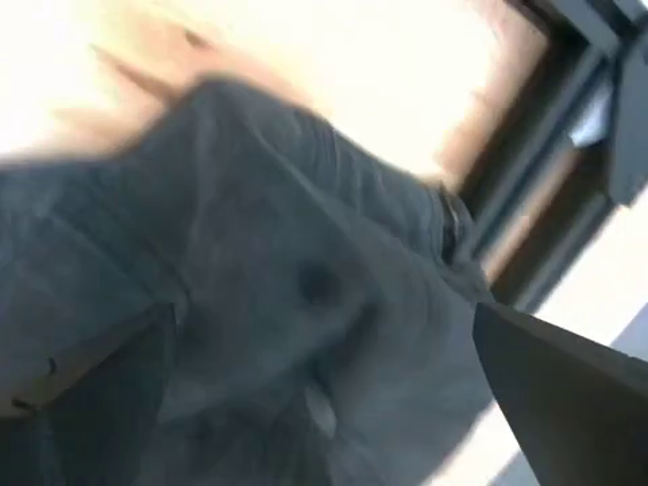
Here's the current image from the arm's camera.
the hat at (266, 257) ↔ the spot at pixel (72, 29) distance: 98 mm
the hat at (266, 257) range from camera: 168 mm
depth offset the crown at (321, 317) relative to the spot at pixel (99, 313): 27 mm
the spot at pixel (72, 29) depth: 127 mm
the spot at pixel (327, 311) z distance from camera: 181 mm
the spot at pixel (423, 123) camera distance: 190 mm
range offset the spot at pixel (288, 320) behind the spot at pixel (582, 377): 98 mm
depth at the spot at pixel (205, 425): 185 mm
